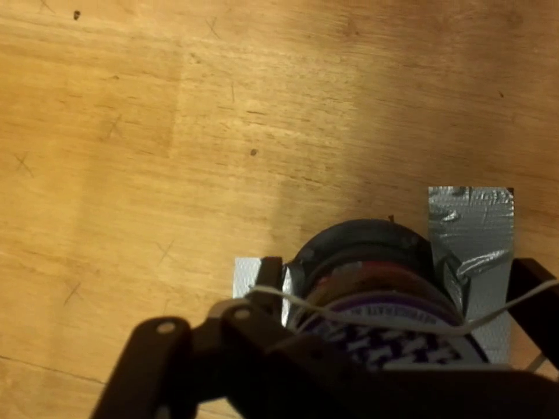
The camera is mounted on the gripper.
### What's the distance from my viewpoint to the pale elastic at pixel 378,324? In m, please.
Roughly 0.125 metres

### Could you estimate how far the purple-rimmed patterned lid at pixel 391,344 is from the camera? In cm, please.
Roughly 12.1 centimetres

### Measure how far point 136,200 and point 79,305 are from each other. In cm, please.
Roughly 7.6 centimetres

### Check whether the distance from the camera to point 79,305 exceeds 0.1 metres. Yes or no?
Yes

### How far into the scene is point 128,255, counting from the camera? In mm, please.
Roughly 272 millimetres

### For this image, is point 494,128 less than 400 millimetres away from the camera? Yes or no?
Yes

